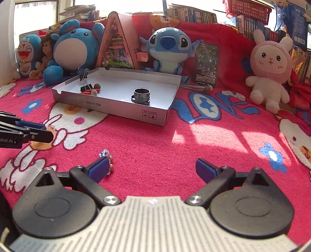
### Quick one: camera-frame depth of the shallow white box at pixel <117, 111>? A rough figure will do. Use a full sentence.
The shallow white box at pixel <117, 111> is at a depth of 0.27 metres.

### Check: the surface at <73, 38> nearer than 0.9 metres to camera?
Yep.

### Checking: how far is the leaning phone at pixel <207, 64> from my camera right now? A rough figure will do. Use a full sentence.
The depth at the leaning phone at pixel <207, 64> is 0.46 metres.

